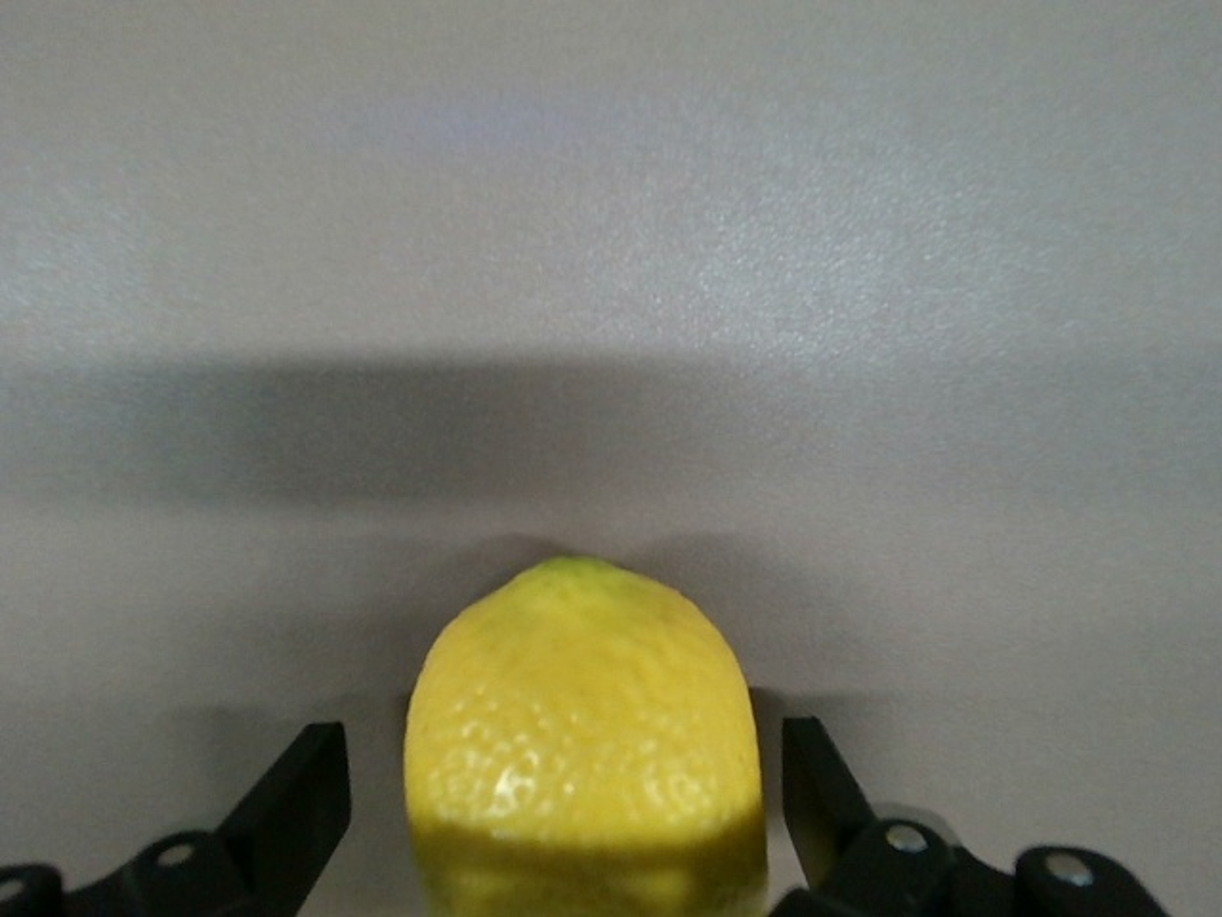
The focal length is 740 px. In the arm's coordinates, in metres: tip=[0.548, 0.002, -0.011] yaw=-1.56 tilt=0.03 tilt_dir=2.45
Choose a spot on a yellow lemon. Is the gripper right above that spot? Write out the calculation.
Yellow lemon: pixel (583, 736)
Where the gripper would land: (567, 730)
Offset right in the image ≈ 0.007 m
Offset up in the image ≈ 0.028 m
Image right, in the arm's axes = (cos(yaw), sin(yaw)) = (cos(-1.56), sin(-1.56)) = (0.011, -1.000)
Image up, in the arm's axes = (-sin(yaw), cos(yaw)) = (1.000, 0.011)
Move = offset right × image right + offset up × image up = 0.007 × (0.011, -1.000) + 0.028 × (1.000, 0.011) = (0.028, -0.007) m
New position = tip + move = (0.548, 0.002) + (0.028, -0.007) = (0.576, -0.005) m
Length of the move = √(0.028² + (-0.007)²) = 0.029 m
Lined up (within 0.02 m)? 0.029 ≥ 0.02, so no
